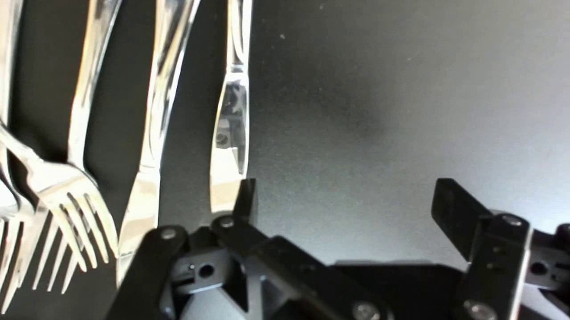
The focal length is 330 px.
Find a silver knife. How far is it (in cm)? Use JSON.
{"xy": [230, 141], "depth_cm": 16.9}
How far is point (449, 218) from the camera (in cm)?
14.6
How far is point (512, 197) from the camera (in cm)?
22.6
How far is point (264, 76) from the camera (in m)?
0.15
